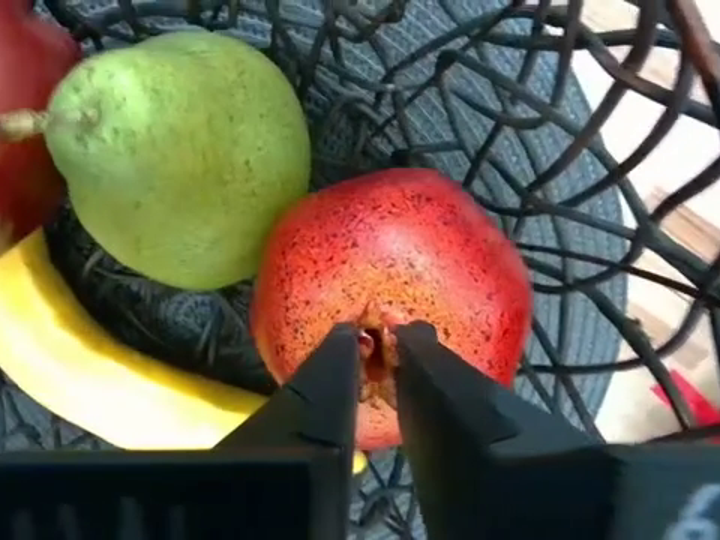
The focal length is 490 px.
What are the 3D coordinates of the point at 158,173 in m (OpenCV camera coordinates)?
(-0.047, -0.022, 0.111)

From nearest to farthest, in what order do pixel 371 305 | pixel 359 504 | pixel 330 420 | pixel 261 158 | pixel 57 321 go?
pixel 330 420, pixel 371 305, pixel 261 158, pixel 57 321, pixel 359 504

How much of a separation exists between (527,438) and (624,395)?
0.554ft

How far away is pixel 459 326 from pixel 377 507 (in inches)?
5.51

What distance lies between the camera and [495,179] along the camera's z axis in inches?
7.31

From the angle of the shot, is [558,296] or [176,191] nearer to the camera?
[176,191]

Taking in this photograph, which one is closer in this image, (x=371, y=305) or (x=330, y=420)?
(x=330, y=420)

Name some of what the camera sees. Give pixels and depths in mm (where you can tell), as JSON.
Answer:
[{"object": "basket", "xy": [672, 195]}, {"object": "red fruit", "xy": [392, 285], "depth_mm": 108}, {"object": "green pear", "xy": [182, 158], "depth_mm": 113}]

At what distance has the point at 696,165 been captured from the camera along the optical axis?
19.4 cm

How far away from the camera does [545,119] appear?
0.172m

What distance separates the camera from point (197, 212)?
0.120 metres

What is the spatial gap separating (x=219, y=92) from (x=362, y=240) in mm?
52

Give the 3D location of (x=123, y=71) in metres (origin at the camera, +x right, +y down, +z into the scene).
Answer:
(-0.052, -0.044, 0.105)

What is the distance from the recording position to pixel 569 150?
6.74 inches

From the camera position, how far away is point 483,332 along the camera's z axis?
0.111 metres

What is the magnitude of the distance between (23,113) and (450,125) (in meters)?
0.134

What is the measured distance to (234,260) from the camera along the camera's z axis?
134 millimetres

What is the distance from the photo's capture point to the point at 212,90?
0.385 ft
